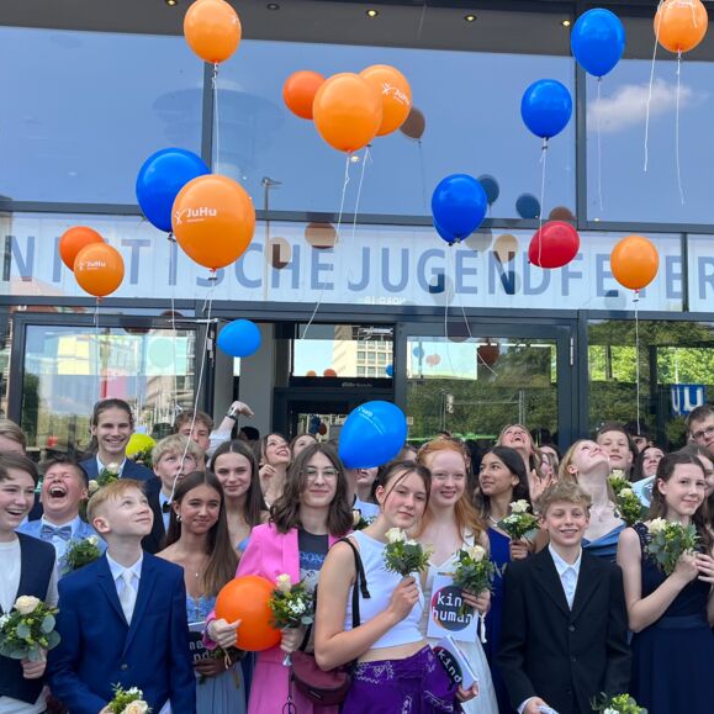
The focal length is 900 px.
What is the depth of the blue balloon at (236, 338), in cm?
712.9
